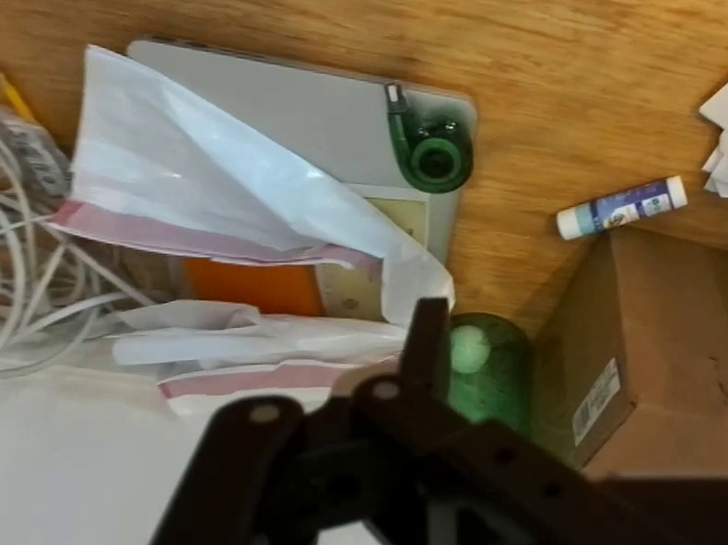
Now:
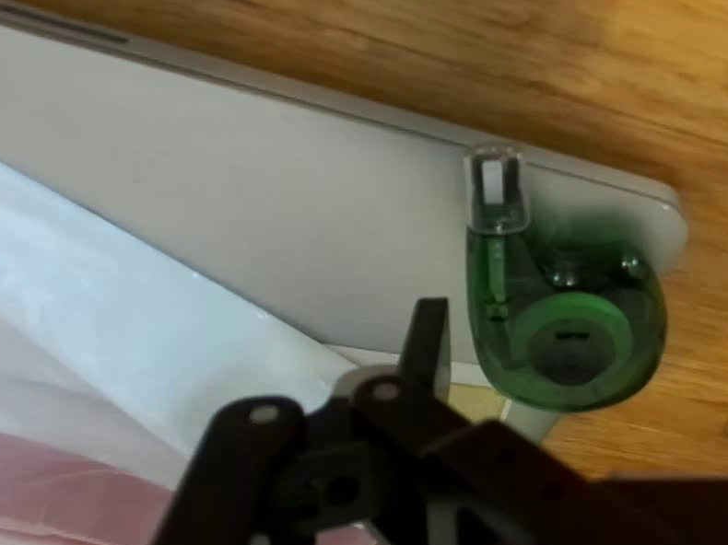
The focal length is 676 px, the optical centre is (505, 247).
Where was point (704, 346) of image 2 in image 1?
[515, 176]
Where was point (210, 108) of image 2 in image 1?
[292, 78]
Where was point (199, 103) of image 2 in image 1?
[288, 76]
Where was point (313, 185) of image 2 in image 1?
[331, 106]
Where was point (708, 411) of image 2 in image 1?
[533, 217]
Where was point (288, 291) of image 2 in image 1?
[324, 157]
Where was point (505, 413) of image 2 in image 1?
[427, 216]
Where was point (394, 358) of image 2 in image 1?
[373, 188]
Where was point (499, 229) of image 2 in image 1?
[397, 110]
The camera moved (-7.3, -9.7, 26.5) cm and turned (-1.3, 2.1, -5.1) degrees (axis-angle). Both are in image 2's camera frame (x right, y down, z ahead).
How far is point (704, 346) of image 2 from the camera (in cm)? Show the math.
In image 1: (515, 176)
Lens distortion: small
With the camera's turn undone = (515, 176) rotated by (1.3, -2.1, 5.1) degrees = (497, 161)
Shift in x = 497 − 704 = -207 px
Pixels from centre = 497 − 505 = -8 px
Depth = (focal length × move right − pixels from centre × move ahead) ÷ shift = (676 × (-7.3) − (-8) × 26.5) ÷ (-207) = (-4934.8 − (-212)) ÷ (-207) = -4722.8 ÷ (-207) = 22.8 cm
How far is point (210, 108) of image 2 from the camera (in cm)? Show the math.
In image 1: (292, 78)
Lens distortion: small
With the camera's turn undone = (292, 78) rotated by (1.3, -2.1, 5.1) degrees = (280, 40)
Shift in x = 280 − 210 = 70 px
Pixels from centre = 280 − 505 = -225 px
Depth = (focal length × move right − pixels from centre × move ahead) ÷ shift = (676 × (-7.3) − (-225) × 26.5) ÷ 70 = (-4934.8 − (-5962.5)) ÷ 70 = 1027.7 ÷ 70 = 14.7 cm
